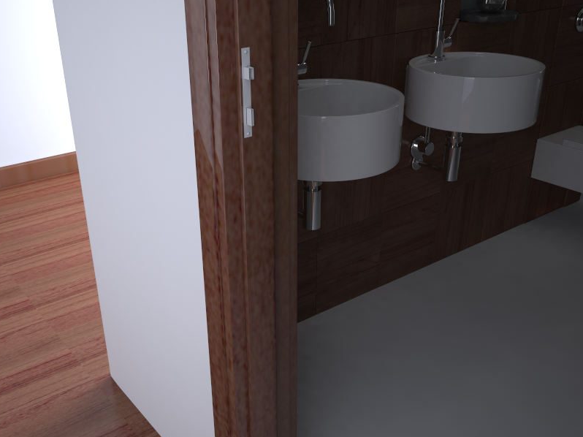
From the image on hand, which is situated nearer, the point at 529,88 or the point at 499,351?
the point at 529,88

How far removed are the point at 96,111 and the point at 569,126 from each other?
2.30 meters

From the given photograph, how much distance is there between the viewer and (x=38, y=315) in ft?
7.67

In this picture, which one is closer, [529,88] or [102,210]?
[102,210]

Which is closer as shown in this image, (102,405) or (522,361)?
(102,405)

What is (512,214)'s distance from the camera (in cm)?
298

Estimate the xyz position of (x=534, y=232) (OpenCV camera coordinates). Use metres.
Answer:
(1.10, 0.07, 2.99)

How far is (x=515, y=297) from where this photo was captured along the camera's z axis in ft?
8.13

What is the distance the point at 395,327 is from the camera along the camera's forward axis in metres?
2.29

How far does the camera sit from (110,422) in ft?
5.99

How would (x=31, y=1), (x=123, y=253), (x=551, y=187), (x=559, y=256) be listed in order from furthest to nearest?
(x=31, y=1) > (x=551, y=187) > (x=559, y=256) > (x=123, y=253)

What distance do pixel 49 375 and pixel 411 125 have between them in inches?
58.8

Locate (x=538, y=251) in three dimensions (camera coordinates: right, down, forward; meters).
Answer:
(1.05, 0.14, 2.82)

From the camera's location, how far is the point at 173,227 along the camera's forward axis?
135 centimetres

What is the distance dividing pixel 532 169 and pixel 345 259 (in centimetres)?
112

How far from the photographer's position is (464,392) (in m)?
1.97

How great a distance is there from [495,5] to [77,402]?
6.31 ft

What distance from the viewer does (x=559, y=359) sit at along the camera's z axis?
213 centimetres

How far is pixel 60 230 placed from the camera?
300 centimetres

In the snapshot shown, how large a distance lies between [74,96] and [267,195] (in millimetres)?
769

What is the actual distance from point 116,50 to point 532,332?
5.51ft

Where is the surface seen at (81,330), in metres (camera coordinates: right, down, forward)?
(-0.74, 0.40, 2.25)

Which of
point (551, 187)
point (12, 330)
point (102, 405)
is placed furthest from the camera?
point (551, 187)
